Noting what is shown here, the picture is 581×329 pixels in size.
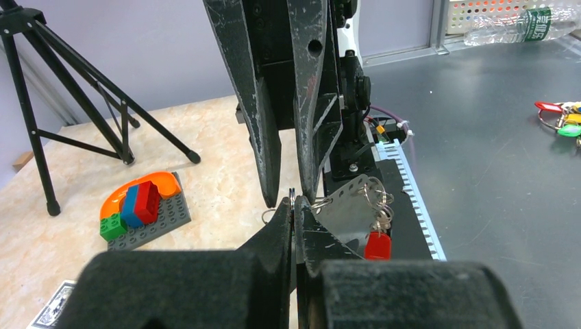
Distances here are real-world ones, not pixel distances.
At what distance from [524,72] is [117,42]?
2.906 feet

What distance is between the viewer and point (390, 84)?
62.6cm

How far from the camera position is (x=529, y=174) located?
394 mm

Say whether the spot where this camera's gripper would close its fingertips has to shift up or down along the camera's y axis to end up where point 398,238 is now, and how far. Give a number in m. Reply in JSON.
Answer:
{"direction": "down", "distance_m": 0.071}

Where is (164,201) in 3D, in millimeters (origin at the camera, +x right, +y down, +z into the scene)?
(-218, 61, 492)

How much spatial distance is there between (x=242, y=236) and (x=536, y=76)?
601mm

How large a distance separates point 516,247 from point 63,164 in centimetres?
85.3

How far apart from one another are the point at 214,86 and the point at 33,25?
397mm

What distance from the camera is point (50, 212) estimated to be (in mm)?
532

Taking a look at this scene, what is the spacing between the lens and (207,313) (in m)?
0.030

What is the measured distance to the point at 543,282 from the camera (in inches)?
11.73

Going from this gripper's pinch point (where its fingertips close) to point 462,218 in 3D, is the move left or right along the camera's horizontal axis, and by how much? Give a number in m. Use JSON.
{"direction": "right", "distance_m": 0.210}

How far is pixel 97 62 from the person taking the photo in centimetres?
73.6

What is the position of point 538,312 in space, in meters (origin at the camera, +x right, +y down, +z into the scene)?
(0.233, 0.142, 0.281)

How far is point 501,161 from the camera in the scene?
0.420m

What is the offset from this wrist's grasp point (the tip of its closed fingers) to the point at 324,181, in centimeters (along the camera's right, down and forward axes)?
(4.6, 0.7, 32.3)

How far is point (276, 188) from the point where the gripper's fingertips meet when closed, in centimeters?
1.6

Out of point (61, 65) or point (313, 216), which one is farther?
point (61, 65)

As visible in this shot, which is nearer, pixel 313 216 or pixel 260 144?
pixel 313 216

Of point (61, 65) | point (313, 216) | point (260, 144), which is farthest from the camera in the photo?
point (61, 65)

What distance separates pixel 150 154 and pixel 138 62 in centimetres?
27.5

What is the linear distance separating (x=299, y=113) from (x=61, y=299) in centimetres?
43.2

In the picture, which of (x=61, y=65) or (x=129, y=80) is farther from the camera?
(x=129, y=80)

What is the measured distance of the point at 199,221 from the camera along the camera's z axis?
457 millimetres

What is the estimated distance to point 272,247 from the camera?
0.275ft

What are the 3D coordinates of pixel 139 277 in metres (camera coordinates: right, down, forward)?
(-0.017, 0.012, 0.032)

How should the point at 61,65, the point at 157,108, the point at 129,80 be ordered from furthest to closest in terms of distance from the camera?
the point at 157,108
the point at 129,80
the point at 61,65
